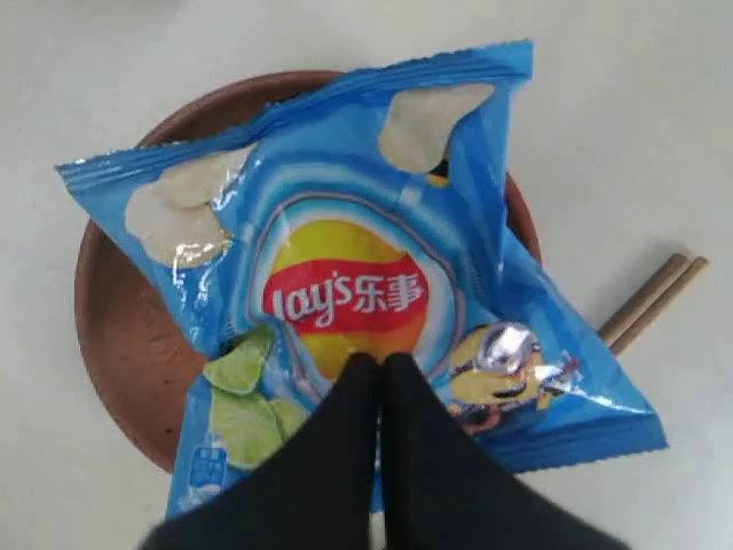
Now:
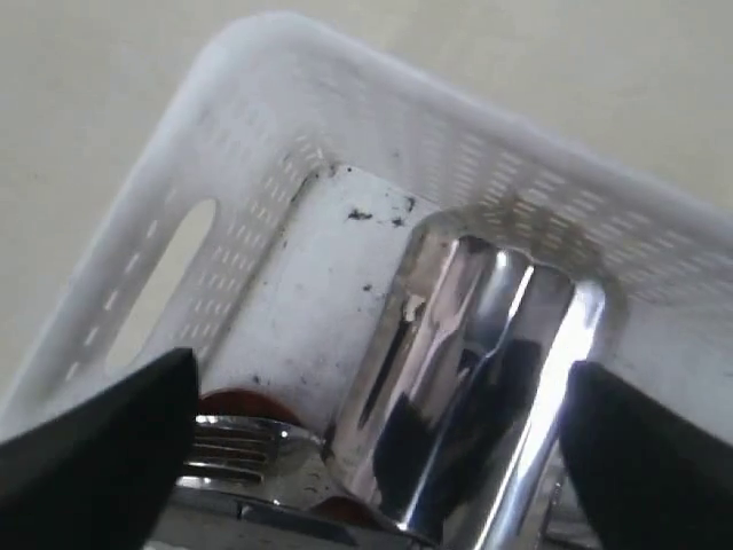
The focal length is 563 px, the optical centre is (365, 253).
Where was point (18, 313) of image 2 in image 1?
out of view
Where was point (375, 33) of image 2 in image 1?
out of view
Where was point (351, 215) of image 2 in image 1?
out of view
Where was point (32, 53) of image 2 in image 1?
out of view
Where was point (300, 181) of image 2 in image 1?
out of view
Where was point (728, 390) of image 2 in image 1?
out of view
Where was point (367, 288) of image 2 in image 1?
out of view
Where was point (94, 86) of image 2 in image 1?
out of view
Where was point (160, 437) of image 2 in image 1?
on the gripper
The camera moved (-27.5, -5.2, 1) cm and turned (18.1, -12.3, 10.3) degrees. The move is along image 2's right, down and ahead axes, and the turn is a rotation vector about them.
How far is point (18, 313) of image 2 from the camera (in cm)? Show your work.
Match in image 1: out of view, so can't triangulate
Estimated depth ≈ 22.5 cm
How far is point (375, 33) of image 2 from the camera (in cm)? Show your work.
Match in image 1: out of view, so can't triangulate
Estimated depth ≈ 22.0 cm
